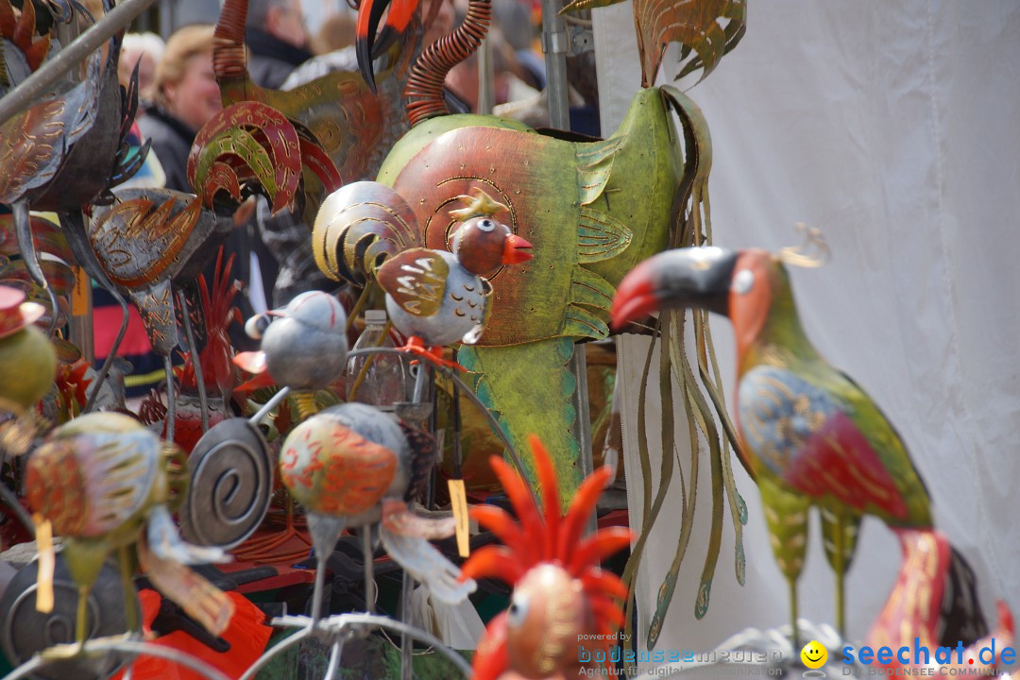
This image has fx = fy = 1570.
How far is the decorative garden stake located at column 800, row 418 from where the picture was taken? 1.21 meters from the camera.
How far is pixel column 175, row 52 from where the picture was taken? 2.75 meters from the camera.
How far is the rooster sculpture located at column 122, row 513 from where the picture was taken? 1.28 meters from the camera.
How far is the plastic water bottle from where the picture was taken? 2.05 meters from the camera.
